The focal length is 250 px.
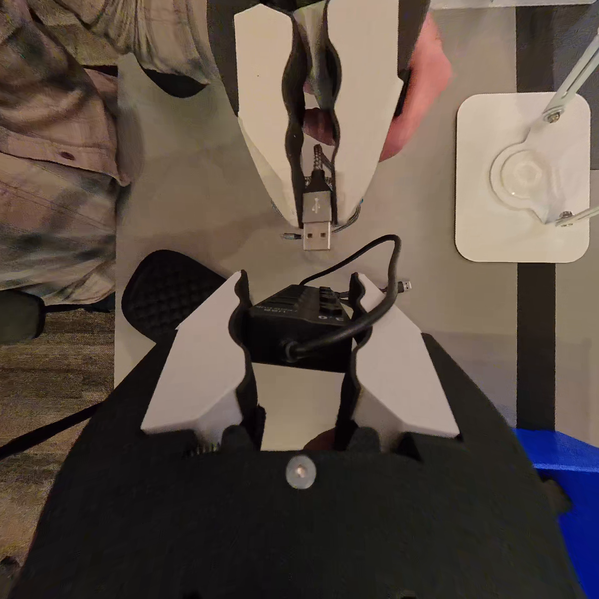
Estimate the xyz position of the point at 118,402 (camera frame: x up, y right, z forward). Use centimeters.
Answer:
(-2.7, -4.8, 6.6)

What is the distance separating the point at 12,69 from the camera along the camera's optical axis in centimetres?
25.9

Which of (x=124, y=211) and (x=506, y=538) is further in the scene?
(x=124, y=211)

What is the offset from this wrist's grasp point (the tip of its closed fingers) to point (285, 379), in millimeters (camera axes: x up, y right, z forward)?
(-129, -20, 206)

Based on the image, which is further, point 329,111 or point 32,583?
point 329,111

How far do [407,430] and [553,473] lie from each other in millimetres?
455

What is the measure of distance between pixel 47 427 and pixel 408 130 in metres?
0.89

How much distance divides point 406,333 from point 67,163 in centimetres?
41.1

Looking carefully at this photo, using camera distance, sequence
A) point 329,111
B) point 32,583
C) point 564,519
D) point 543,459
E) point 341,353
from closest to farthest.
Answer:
point 32,583
point 341,353
point 329,111
point 543,459
point 564,519

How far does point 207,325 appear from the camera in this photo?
0.09 meters

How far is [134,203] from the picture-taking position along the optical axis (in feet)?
1.24

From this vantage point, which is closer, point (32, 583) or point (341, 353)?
point (32, 583)

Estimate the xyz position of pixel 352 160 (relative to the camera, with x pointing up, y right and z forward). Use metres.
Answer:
(0.056, 0.021, 0.101)

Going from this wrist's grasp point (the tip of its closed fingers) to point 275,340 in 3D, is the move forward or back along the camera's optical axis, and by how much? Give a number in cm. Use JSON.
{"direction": "back", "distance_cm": 5.0}

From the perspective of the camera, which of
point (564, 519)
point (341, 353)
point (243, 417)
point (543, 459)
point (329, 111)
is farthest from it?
point (564, 519)

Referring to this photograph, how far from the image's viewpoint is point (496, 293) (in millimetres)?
340

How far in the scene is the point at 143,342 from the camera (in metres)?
0.37

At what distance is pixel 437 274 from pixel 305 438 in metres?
0.29

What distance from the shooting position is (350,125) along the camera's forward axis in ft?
0.33

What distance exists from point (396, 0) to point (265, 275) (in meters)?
0.29

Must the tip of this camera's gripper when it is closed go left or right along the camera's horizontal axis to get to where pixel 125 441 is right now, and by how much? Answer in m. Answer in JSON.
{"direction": "left", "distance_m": 0.040}

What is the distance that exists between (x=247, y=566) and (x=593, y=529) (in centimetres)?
47.8

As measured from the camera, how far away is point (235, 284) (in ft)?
0.38

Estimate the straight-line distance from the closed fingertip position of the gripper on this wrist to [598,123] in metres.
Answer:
0.49

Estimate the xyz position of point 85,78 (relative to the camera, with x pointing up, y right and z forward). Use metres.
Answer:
(0.291, -0.282, 0.331)

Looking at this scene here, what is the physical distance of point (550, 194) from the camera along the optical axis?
1.079 ft

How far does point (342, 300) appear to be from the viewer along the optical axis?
13.65 inches
